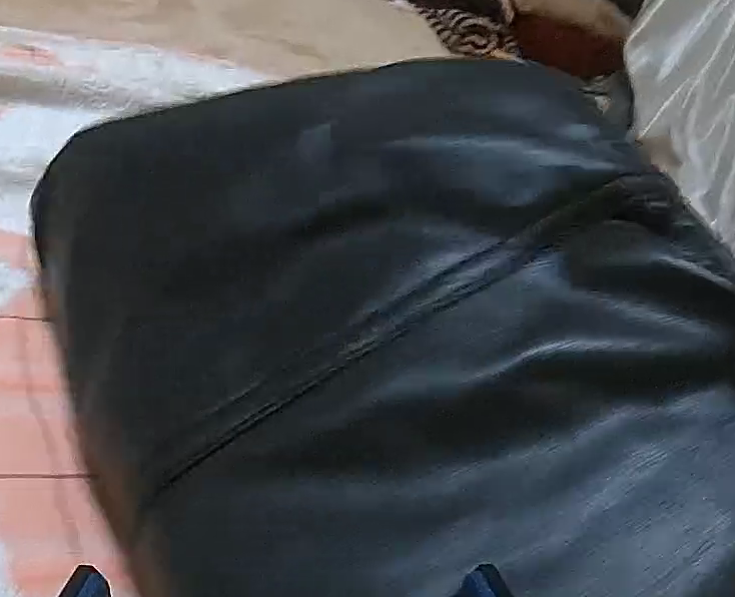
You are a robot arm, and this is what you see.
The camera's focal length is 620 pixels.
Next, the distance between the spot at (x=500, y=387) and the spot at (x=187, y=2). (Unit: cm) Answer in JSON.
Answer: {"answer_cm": 74.1}
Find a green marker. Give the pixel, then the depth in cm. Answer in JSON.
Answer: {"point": null, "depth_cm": null}
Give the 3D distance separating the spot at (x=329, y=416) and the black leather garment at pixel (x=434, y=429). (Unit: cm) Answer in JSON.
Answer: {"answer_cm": 2.3}
